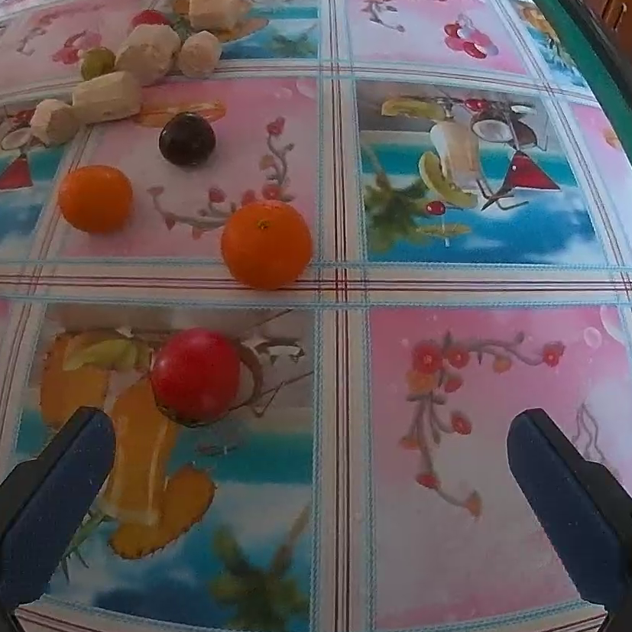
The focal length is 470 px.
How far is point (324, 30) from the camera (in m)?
0.292
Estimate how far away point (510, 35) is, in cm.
29.9
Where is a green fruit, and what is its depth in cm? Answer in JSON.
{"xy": [97, 62], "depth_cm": 24.9}
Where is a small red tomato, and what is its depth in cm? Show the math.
Pixel: (195, 372)
Edge pixels: (195, 328), (195, 424)
Size in the image = 424 - 328 = 96 px
Actual size ≈ 3.4 cm
Distance = focal length · actual size / size in the image = 470 · 3.4 / 96 = 16.6 cm
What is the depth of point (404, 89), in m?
0.258
